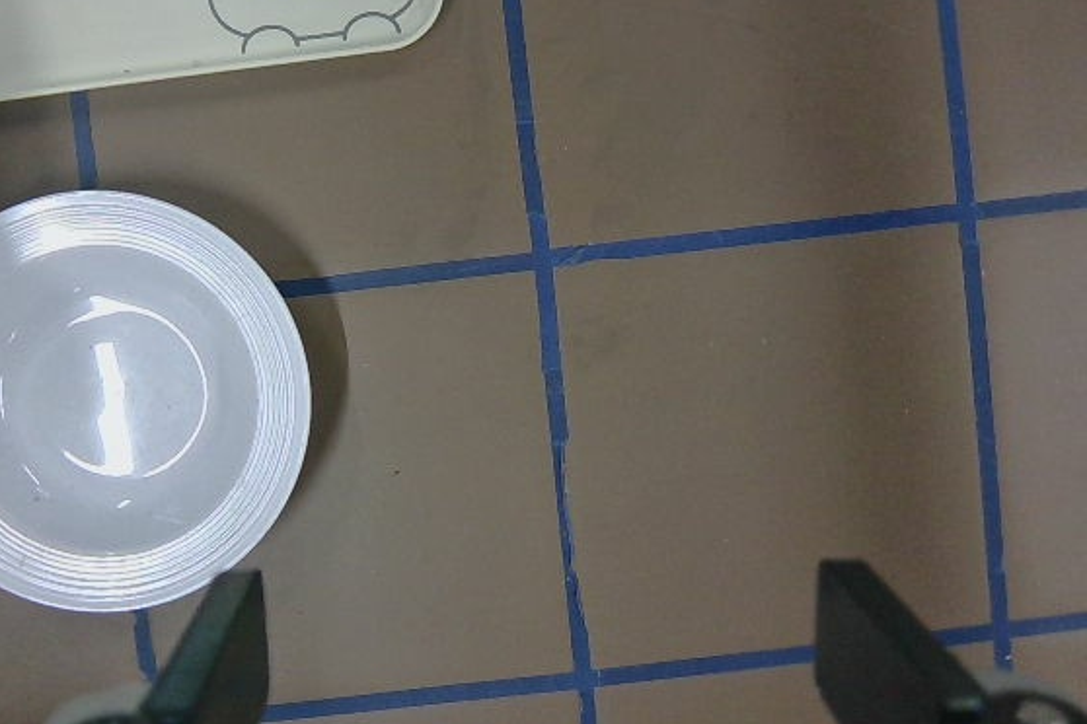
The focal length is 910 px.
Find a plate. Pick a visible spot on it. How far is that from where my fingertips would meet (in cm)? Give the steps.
Where the fingertips would meet: at (534, 584), depth ≈ 16.0 cm
Plate: at (98, 370), depth ≈ 49.9 cm
Ahead = object depth - fingertip depth = 49.9 - 16.0 = 33.9 cm
Right of the fingertips ≈ -21.5 cm
Down from the fingertips ≈ 0.4 cm
Total distance = sqrt(ahead^2 + right^2 + down^2) = sqrt(33.9^2 + (-21.5)^2 + 0.4^2) = 40.1 cm
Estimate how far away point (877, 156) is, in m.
0.501
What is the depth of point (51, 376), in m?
0.498
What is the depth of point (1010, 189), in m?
0.501
